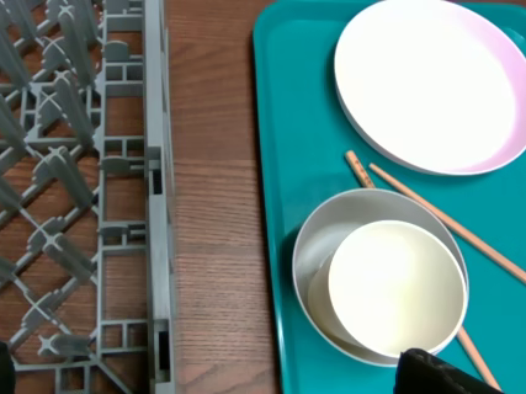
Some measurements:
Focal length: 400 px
**Question:** So, are my fingers currently left of the plate near (x=434, y=79)? True or false?
**Answer:** True.

**Question:** Quick one: left or right to back the gripper off from the teal tray near (x=280, y=147)?
**Answer:** Left.

**Question:** robot gripper, avoid the plate near (x=434, y=79): which vertical image direction?
**Answer:** Down.

**Question:** To get to the plate near (x=434, y=79), does the teal tray near (x=280, y=147) need to travel up or down in the frame?
**Answer:** Up.

